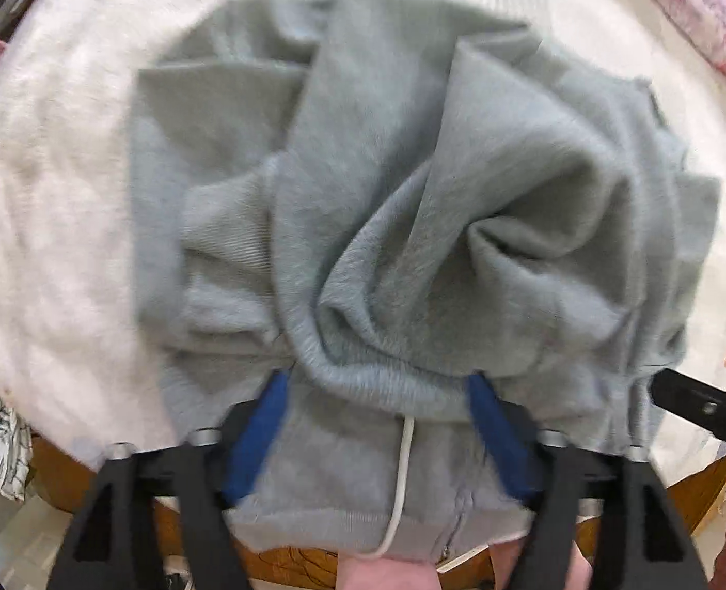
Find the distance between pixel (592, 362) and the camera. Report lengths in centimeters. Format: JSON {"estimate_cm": 22.5}
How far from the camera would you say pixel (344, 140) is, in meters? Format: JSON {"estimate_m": 0.192}
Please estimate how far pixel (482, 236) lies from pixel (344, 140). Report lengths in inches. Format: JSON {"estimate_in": 4.4}
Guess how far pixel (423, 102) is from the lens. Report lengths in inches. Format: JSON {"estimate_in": 7.7}
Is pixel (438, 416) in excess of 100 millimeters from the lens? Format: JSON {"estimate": true}
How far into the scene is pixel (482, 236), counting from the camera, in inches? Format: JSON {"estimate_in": 7.5}
